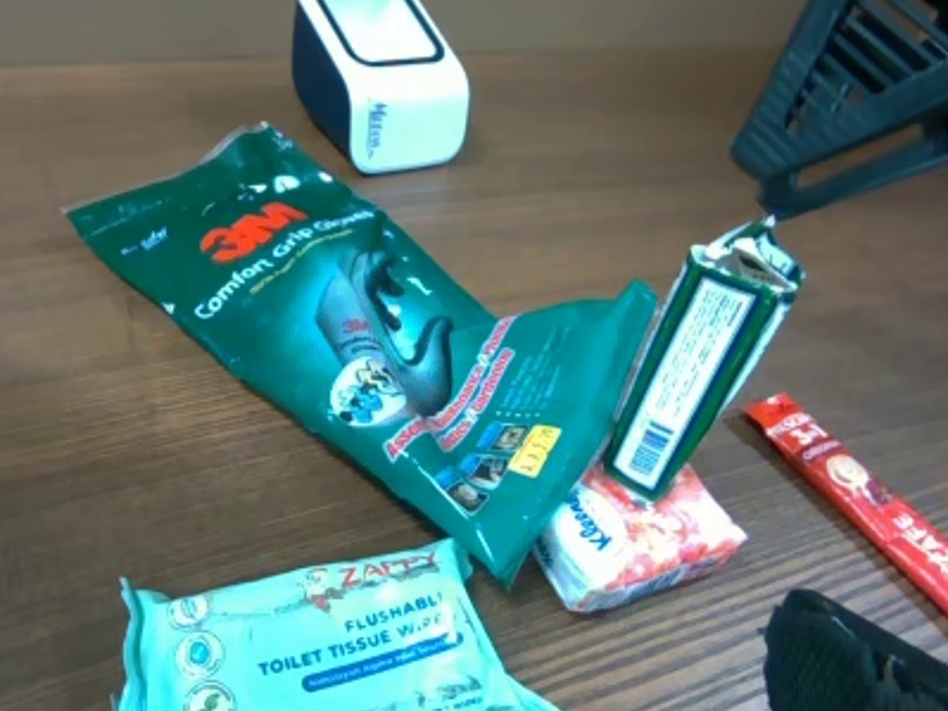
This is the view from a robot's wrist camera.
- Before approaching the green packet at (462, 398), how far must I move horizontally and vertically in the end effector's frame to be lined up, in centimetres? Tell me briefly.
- Go 3.8 centimetres right and 8.5 centimetres down.
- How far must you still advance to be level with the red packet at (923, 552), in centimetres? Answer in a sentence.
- The forward distance from the fingertips along the tool axis to the red packet at (923, 552) is 17.7 centimetres.
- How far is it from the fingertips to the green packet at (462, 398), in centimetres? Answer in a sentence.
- The gap from the gripper tips to the green packet at (462, 398) is around 23.6 centimetres.
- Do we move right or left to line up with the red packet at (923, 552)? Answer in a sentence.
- The red packet at (923, 552) is positioned to the gripper's right.
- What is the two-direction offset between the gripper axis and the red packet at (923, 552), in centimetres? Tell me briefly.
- The gripper should go 22.7 centimetres right and 13.6 centimetres down.
